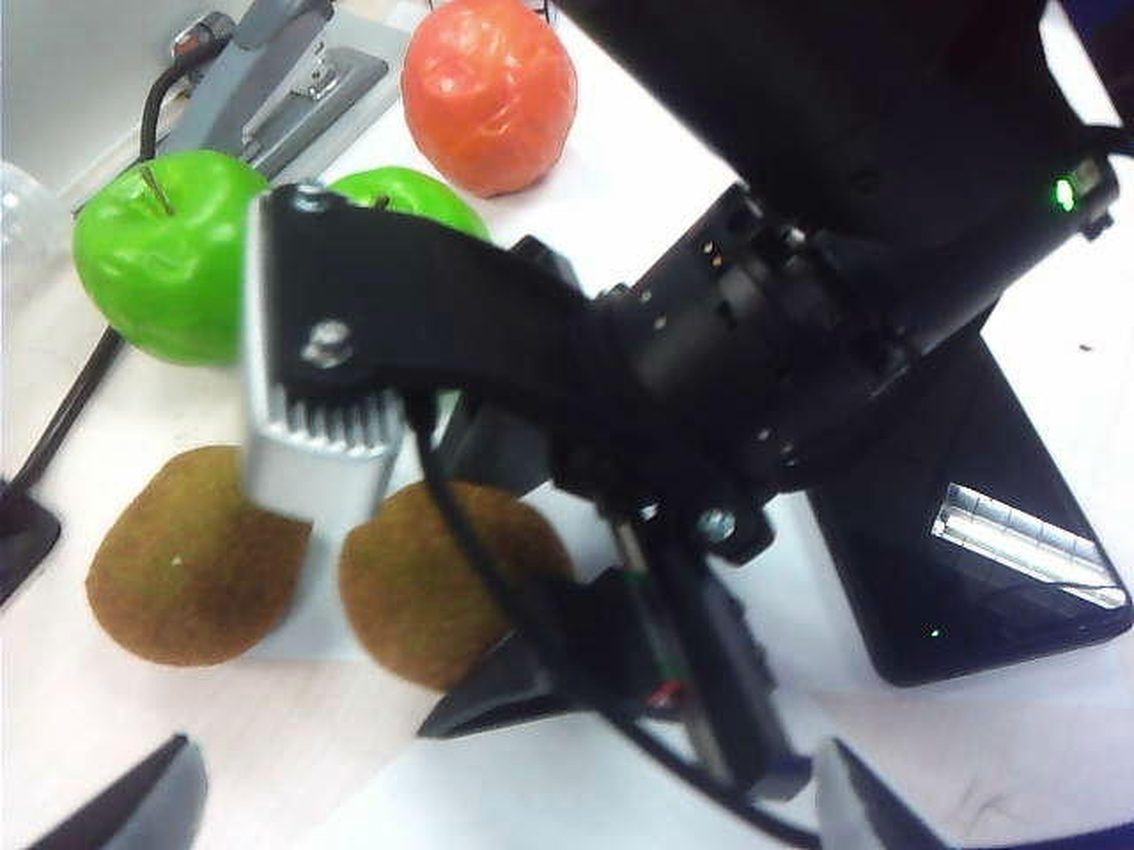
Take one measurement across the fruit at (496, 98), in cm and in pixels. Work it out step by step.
Actual span ≈ 7.0 cm
Edge pixels: (403, 98), (574, 98)
Span in pixels = 574 − 403 = 171 px
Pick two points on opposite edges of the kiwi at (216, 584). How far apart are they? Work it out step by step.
Actual span ≈ 5.7 cm
Edge pixels: (133, 501), (265, 633)
Span in pixels = √((265 − 133)² + (633 − 501)²) = 187 px
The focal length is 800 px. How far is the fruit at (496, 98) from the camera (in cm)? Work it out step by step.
Depth = focal length × actual span ÷ span in pixels = 800 × 7.0 ÷ 171 = 32.7 cm
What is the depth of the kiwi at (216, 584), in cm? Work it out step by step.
Depth = focal length × actual span ÷ span in pixels = 800 × 5.7 ÷ 187 = 24.4 cm
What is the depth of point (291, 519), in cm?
26.1
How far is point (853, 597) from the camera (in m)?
0.257
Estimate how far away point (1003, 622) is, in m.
0.247
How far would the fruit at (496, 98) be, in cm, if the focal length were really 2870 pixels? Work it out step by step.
Depth = focal length × actual span ÷ span in pixels = 2870 × 7.0 ÷ 171 = 117.5 cm
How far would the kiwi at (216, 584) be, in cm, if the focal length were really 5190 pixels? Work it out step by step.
Depth = focal length × actual span ÷ span in pixels = 5190 × 5.7 ÷ 187 = 158.2 cm
